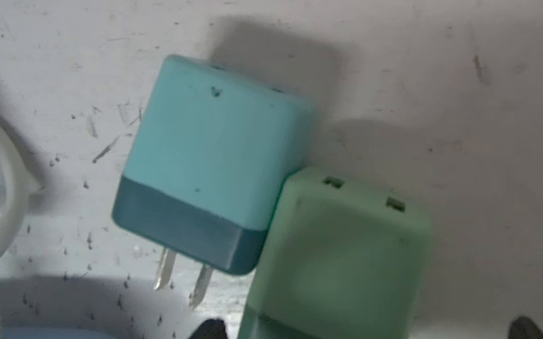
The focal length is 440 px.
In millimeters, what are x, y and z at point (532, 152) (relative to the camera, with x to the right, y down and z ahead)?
(74, -4, 113)

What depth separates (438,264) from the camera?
0.127 m

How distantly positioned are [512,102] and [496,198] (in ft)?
0.087

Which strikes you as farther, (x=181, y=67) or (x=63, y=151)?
(x=63, y=151)

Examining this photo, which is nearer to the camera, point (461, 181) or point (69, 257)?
point (461, 181)

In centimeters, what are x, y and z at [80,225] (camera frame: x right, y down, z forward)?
(-5.9, 1.5, 16.5)

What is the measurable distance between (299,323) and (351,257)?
20mm

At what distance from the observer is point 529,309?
121mm

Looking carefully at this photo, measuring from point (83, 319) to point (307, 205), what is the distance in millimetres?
99

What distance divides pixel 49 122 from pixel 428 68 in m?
0.125

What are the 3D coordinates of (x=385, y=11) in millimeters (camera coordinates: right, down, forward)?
(33, -44, 121)

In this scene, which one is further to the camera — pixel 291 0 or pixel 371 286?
pixel 291 0

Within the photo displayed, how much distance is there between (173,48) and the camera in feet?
0.471

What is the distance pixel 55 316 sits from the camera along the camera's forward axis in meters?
0.174

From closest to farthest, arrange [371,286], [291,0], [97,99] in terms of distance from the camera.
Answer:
[371,286] < [291,0] < [97,99]

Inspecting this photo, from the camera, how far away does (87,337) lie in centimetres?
16.1

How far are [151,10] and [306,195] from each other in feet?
0.263

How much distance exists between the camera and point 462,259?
0.409 feet

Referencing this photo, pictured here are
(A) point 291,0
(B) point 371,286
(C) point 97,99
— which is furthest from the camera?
(C) point 97,99

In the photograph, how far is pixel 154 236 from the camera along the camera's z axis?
0.401ft

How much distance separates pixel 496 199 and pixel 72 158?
0.135m

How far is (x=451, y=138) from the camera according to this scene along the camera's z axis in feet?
0.395

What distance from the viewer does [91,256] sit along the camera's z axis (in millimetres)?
165
